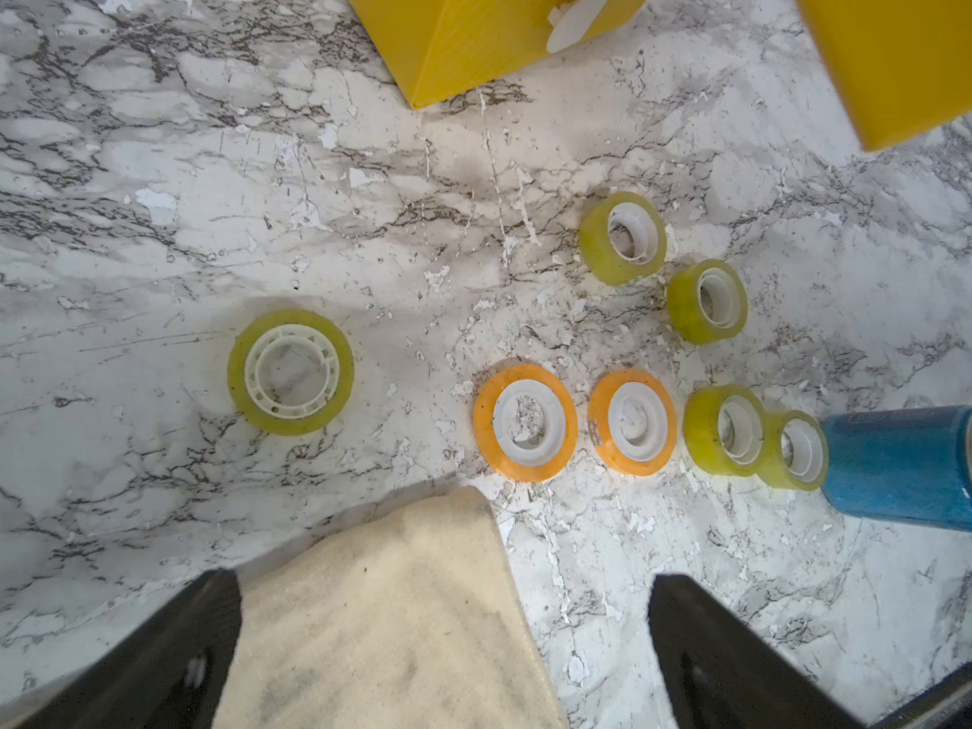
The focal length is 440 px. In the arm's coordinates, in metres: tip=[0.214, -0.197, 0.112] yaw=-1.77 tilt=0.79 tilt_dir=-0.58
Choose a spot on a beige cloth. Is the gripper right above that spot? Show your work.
Beige cloth: pixel (386, 622)
Where the gripper would land: (364, 534)
Offset right in the picture ≈ 0.012 m
Offset up in the picture ≈ -0.033 m
Picture right, in the arm's axes = (cos(yaw), sin(yaw)) = (cos(-1.77), sin(-1.77)) = (-0.198, -0.980)
Picture up, in the arm's axes = (-sin(yaw), cos(yaw)) = (0.980, -0.198)
Move = offset right × picture right + offset up × picture up = 0.012 × (-0.198, -0.980) + (-0.033) × (0.980, -0.198) = (-0.035, -0.005) m
Goal = tip + move = (0.214, -0.197) + (-0.035, -0.005) = (0.179, -0.202) m
Length of the move = √((-0.035)² + (-0.005)²) = 0.035 m
Lined up (within 0.02 m)? 0.035 ≥ 0.02, so no
